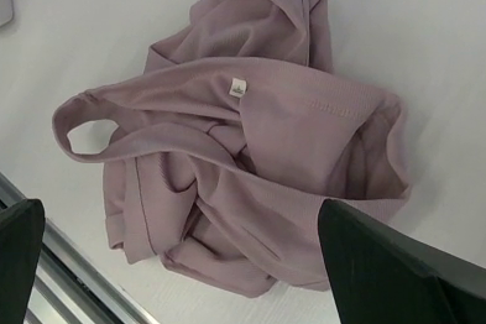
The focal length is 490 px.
How far off is the small white tag at pixel [239, 84] from the hand's fingertips? I need it in inches. Digits only.

8.2

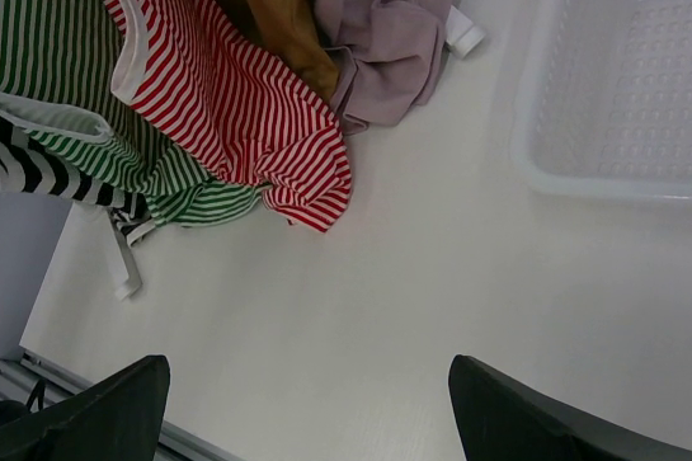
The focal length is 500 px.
How far off is the white basket at pixel [615, 122] from the hand's fingertips? I need it in inches. Digits only.

15.6

